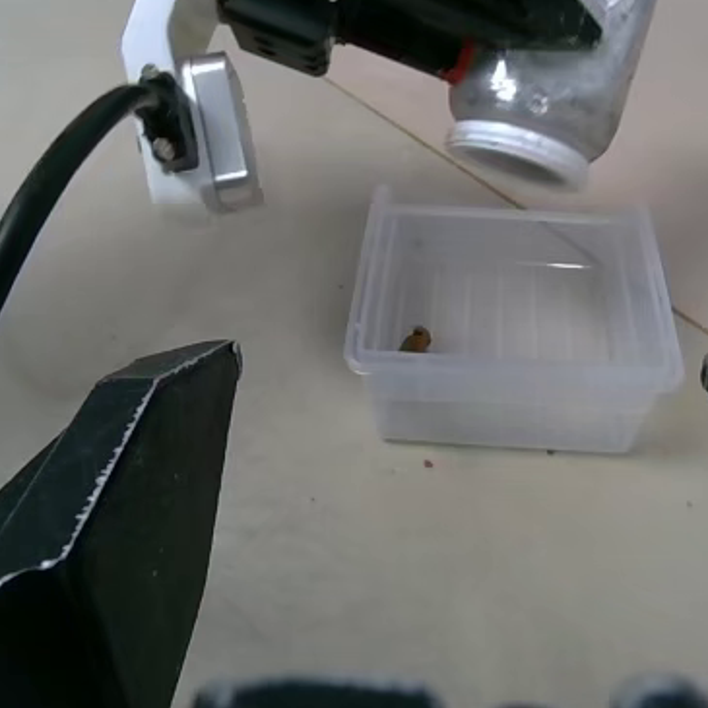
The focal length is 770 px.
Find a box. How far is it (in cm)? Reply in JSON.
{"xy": [536, 268], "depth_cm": 32.3}
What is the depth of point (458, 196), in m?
0.358
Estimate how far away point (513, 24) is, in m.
0.214
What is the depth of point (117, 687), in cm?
6.4
